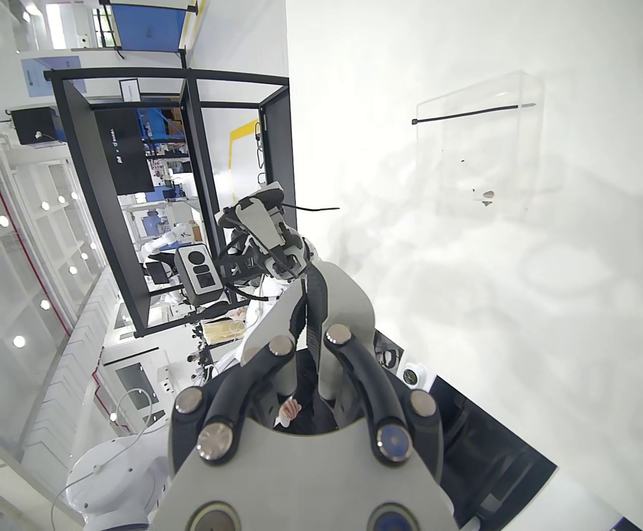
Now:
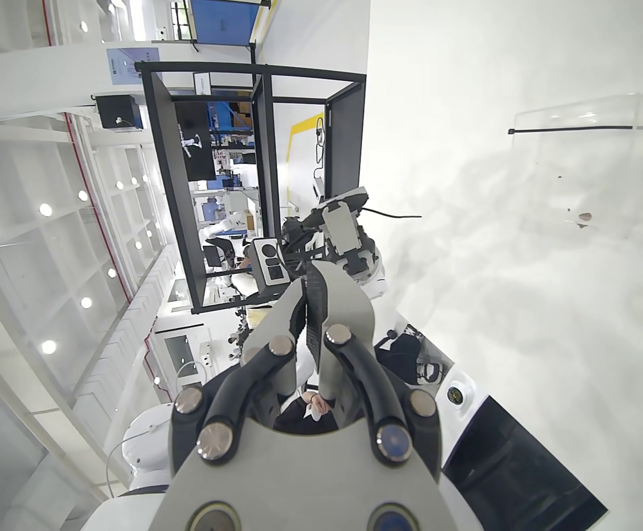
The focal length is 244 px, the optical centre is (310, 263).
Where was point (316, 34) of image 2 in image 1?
[248, 38]
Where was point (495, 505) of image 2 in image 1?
[461, 475]
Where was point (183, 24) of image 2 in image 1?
[106, 31]
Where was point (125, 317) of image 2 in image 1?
[66, 352]
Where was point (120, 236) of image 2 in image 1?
[50, 262]
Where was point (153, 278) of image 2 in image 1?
[94, 304]
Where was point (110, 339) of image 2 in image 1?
[52, 379]
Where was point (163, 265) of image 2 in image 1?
[104, 289]
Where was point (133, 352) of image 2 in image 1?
[81, 390]
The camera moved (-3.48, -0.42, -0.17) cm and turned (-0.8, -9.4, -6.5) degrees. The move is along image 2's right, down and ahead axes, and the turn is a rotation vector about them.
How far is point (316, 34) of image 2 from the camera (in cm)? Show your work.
Match in image 1: (248, 38)
Lens distortion: too large to triangulate
Depth ~ 177.3 cm
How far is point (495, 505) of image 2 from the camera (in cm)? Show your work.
Match in image 1: (461, 475)
Lens distortion: too large to triangulate
Depth ~ 50.8 cm
